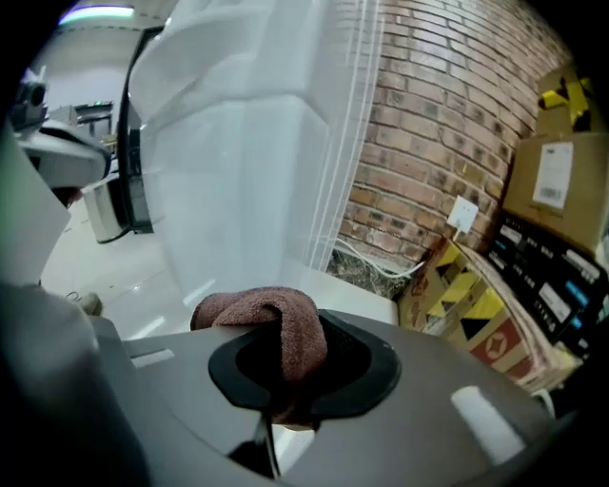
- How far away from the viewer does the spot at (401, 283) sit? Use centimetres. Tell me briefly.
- It's about 44.3 centimeters away.
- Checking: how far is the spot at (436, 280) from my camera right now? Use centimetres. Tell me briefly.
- The camera is 29.2 centimeters from the spot at (436, 280).
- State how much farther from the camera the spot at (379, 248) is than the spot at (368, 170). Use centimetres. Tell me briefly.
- Roughly 7.2 centimeters farther from the camera.
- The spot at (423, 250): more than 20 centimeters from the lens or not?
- yes
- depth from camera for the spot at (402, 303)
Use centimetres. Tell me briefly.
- It's 41.7 centimeters away.
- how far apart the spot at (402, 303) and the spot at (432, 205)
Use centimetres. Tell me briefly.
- Around 33.3 centimeters, point to point.
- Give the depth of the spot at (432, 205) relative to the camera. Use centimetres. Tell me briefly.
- I'd say 33.9 centimeters.
